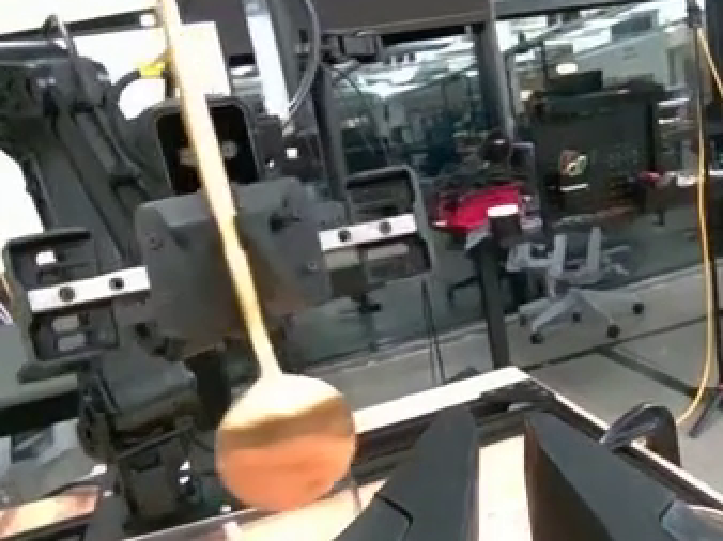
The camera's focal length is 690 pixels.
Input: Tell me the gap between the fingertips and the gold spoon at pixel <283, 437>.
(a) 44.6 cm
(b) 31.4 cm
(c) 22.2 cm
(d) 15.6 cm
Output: d
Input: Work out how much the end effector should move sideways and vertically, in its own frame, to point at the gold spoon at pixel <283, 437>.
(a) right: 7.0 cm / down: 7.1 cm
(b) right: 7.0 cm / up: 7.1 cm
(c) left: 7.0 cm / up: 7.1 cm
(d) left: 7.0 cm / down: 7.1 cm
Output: d
